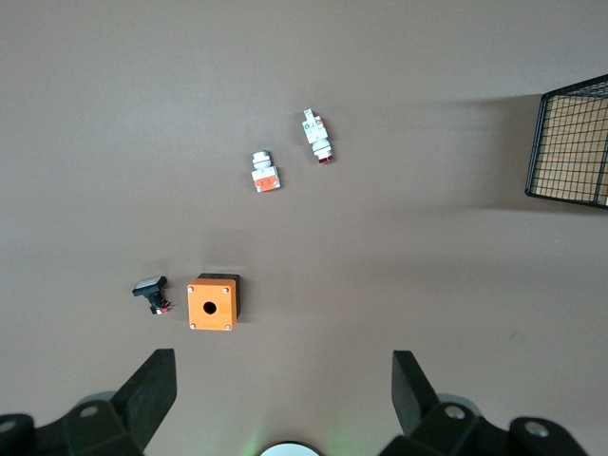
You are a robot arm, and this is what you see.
From where this photo was taken, how far away is point (150, 205)?
=> 63.3 cm
distance point (317, 329) and point (392, 297)
=> 14.5 cm
How far is point (96, 28) from where the picture was taken?
=> 58.0 cm
Looking at this photo, what's the depth of point (317, 329)?
=> 66.1 cm
From where this photo was taken, how far away is point (156, 18)?
=> 57.2 cm
depth of point (587, 158)
=> 55.7 cm
Distance of point (392, 297) from the lens?
=> 64.3 cm
Could you estimate how far point (461, 221) is from the camera?
=> 61.1 cm
